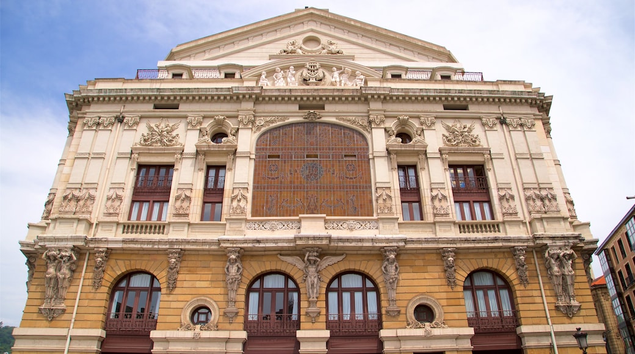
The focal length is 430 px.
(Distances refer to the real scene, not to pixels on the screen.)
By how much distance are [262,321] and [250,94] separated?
14.5 m

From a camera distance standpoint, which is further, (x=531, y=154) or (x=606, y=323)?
(x=606, y=323)

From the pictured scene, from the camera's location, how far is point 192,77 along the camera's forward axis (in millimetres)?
32562

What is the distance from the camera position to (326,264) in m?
23.4

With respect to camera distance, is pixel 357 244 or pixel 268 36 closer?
pixel 357 244

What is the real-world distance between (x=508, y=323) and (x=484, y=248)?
4081mm

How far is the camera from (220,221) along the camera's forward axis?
24812 millimetres

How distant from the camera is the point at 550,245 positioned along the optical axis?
76.4ft

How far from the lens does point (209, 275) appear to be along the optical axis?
75.7 feet

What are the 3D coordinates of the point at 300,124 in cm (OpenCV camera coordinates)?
(-112, -353, 2850)

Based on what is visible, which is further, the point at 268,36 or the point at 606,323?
the point at 606,323

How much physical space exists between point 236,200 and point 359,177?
7.63 meters

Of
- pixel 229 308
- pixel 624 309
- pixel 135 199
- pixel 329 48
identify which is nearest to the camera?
pixel 229 308

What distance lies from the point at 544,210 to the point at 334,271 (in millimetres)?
12876

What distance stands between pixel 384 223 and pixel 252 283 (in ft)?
26.8

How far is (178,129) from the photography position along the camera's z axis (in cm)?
2809

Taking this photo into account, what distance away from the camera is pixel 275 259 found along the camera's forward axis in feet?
77.3

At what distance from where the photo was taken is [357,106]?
2902 centimetres

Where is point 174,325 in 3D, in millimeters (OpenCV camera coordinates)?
(-7356, 7607, 21906)

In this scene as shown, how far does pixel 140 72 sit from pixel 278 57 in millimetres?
10273

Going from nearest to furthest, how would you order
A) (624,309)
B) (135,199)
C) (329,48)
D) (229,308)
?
(229,308) → (135,199) → (329,48) → (624,309)

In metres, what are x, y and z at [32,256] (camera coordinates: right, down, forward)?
(-16.06, 4.48, 23.98)

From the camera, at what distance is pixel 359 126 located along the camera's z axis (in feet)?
92.8
